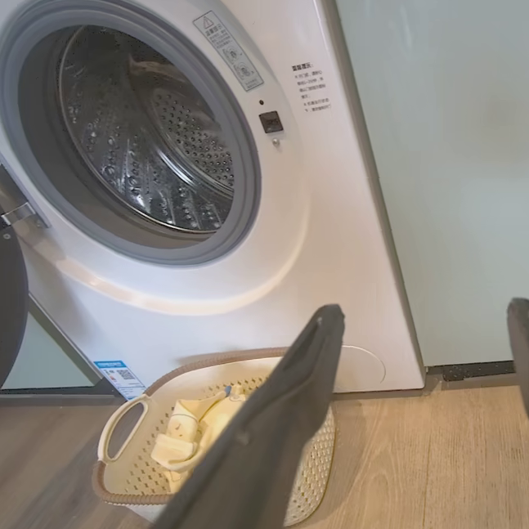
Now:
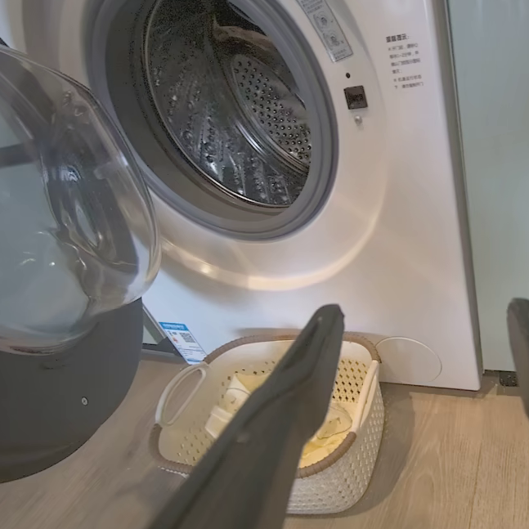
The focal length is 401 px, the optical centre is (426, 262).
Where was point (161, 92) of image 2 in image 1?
[78, 129]
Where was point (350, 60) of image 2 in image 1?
[262, 89]
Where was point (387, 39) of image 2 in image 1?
[293, 68]
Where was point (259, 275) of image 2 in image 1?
[192, 302]
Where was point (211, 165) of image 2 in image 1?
[137, 198]
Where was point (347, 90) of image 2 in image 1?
[262, 116]
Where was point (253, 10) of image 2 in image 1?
[164, 47]
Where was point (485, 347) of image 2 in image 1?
[422, 346]
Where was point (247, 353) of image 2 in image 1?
[190, 381]
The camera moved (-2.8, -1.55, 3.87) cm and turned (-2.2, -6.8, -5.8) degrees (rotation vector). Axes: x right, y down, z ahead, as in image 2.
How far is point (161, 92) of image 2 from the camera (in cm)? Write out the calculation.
In image 1: (78, 129)
Lens distortion: too large to triangulate
Depth by eye ≈ 52.7 cm
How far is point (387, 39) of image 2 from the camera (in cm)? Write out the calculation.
In image 1: (293, 68)
Lens distortion: small
Corrected for the turn = (293, 68) rotated by (2.2, 6.8, 5.8) degrees = (362, 45)
Disparity in x = 362 - 387 = -25 px
Pixels from centre = 362 - 426 = -64 px
Depth = (focal length * move right - pixels from centre * move ahead) / disparity = (401 * (-2.8) - (-64) * 3.87) / (-25) = (-1122.8 - (-247.68)) / (-25) = -875.12 / (-25) = 35.0 cm
